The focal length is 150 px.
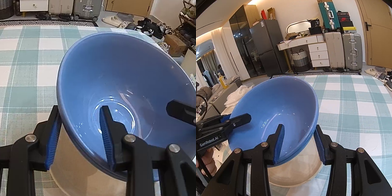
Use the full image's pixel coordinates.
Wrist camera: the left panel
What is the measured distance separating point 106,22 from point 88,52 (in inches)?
88.52

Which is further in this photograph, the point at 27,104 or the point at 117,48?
the point at 27,104

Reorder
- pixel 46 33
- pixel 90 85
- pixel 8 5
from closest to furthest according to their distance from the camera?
pixel 90 85
pixel 46 33
pixel 8 5

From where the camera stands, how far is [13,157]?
0.220 feet

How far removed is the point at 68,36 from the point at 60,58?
17.8cm

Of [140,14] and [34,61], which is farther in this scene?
[140,14]

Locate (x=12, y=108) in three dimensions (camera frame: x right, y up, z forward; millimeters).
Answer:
(-226, -37, 355)

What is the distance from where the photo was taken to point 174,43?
1797mm

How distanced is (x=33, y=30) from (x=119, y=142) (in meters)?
0.713

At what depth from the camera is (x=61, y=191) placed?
0.266 m

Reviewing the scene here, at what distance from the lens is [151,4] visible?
261.2cm

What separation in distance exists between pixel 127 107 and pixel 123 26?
6.777 ft

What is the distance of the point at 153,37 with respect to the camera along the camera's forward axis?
2.139 m

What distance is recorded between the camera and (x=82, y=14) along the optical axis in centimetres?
195.8

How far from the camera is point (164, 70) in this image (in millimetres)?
209

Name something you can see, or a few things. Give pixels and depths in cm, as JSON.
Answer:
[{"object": "woven checked tablecloth", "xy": [7, 64], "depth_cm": 44.6}, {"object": "glossy blue bowl", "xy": [123, 88], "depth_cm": 21.8}]

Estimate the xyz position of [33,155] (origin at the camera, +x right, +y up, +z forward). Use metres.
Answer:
(-0.035, -0.035, 0.075)

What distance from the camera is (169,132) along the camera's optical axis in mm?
192
